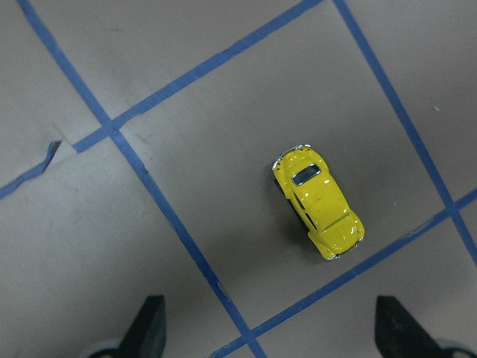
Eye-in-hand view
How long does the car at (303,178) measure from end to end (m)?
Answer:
about 0.106 m
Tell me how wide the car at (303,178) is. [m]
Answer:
about 0.043 m
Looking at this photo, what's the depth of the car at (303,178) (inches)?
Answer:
about 11.8 in
